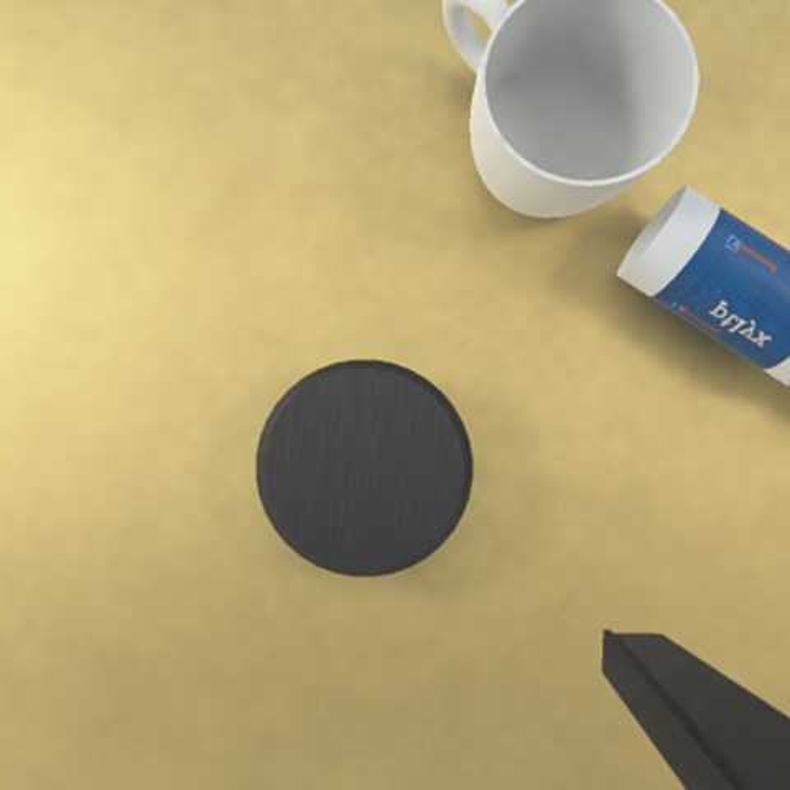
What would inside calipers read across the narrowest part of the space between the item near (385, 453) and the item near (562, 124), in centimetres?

7.9cm

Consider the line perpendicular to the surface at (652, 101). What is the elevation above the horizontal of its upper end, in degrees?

5 deg

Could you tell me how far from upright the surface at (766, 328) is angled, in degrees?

49 deg

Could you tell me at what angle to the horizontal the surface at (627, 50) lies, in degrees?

86 deg

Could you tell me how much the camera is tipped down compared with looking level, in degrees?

87 deg

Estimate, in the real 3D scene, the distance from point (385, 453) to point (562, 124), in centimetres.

16.0cm

